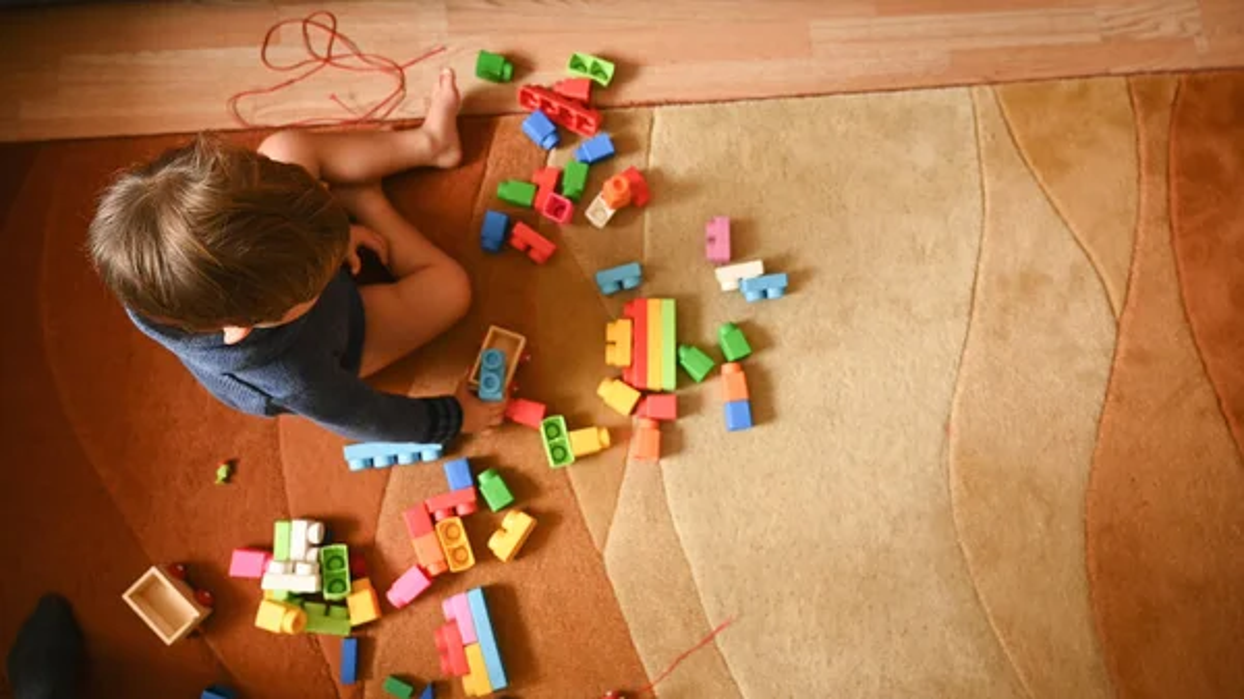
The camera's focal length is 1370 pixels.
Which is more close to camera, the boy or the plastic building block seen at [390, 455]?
Should be the boy.
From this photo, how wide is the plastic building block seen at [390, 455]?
Close to 0.03 m.
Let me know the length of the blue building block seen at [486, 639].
Roughly 0.14 m.
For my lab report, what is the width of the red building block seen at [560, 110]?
0.04 m, roughly.
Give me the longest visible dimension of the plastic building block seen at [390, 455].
close to 0.13 m
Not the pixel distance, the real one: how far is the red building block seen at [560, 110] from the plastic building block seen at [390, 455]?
Around 0.55 m.
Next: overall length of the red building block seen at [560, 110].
Probably 0.13 m.
